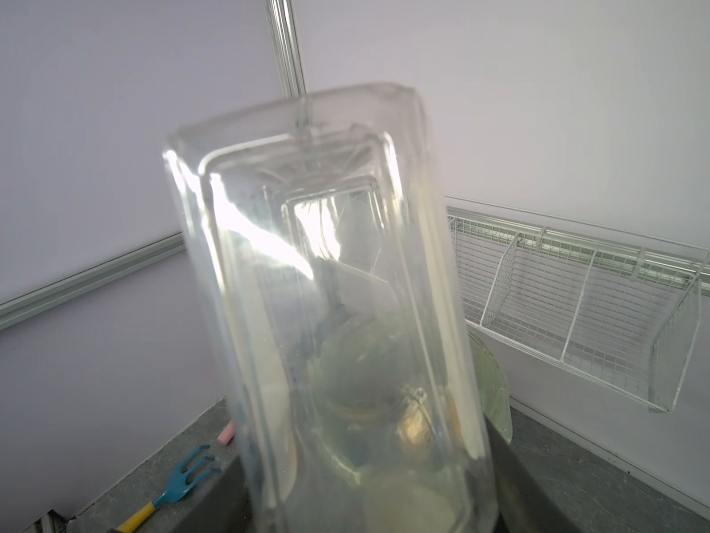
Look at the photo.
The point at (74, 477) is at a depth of 617 mm.
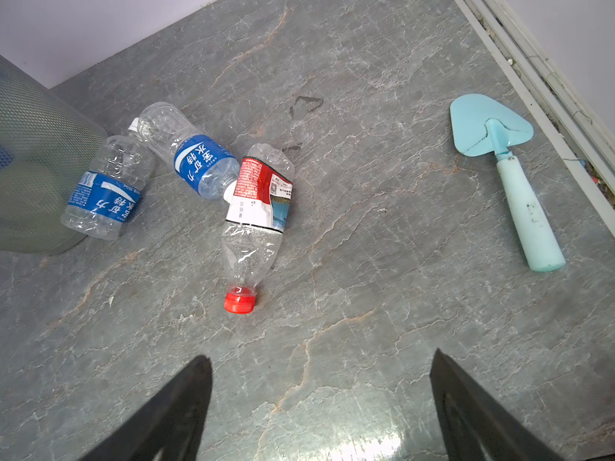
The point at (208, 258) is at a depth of 337 mm.
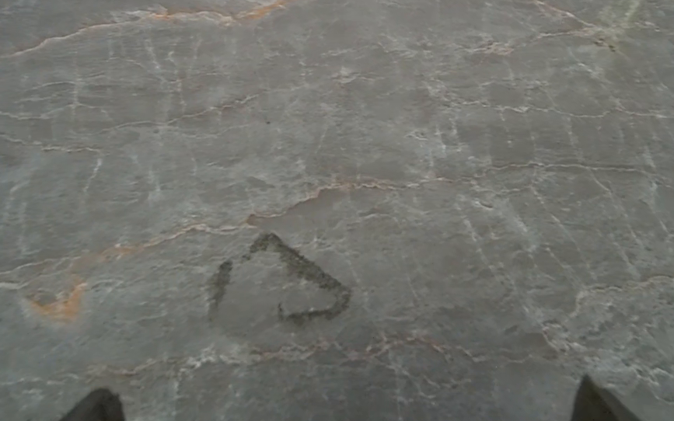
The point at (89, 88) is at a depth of 239 mm.
